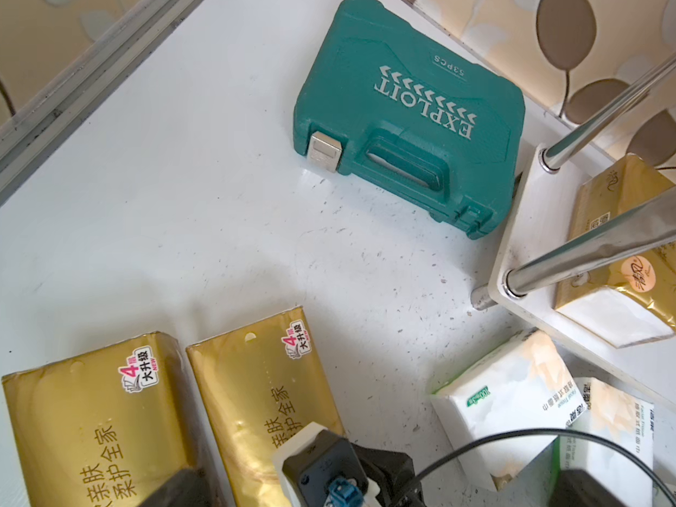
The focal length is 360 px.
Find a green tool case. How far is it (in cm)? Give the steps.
Pixel: (422, 118)
Endpoints: (313, 64), (515, 163)
Apparent size = sqrt((515 - 313)**2 + (163 - 64)**2) = 225 px
Physical size ~ 23.7 cm
Distance = focal length * physical size / apparent size = 360 * 23.7 / 225 = 37.9 cm
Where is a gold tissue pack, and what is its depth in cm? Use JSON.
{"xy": [103, 442], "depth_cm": 21.5}
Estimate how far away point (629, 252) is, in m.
0.246
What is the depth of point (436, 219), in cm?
41.7
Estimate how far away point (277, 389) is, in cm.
25.5
